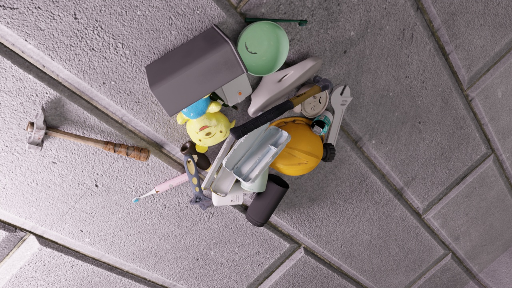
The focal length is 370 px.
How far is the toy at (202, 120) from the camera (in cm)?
105.6
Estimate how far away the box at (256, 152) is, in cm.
109.8
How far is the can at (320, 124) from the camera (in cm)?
120.3
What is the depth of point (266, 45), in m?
0.980
